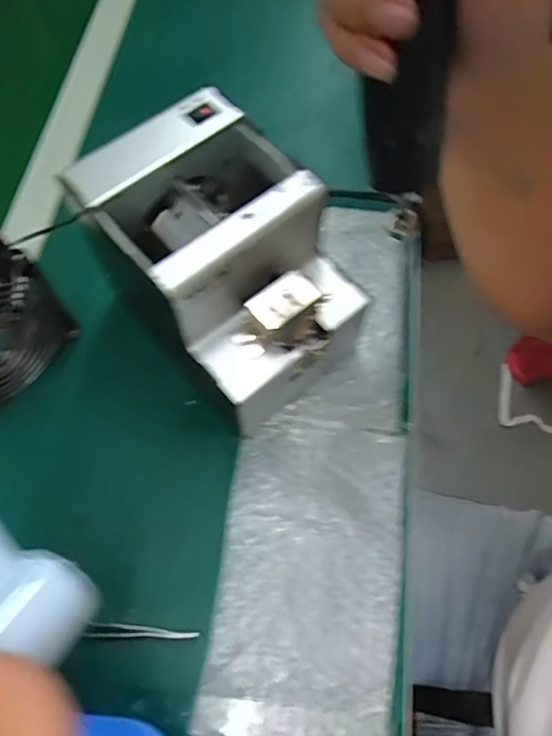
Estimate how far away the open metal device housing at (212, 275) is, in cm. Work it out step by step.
Endpoints: (146, 120), (329, 372)
Actual size ≈ 21.1 cm
Apparent size = √((329 − 146)² + (372 − 120)²) = 311 px
Focal length ≈ 530 px
Distance from the camera = focal length × actual size ÷ apparent size = 530 × 21.1 ÷ 311 = 36.0 cm
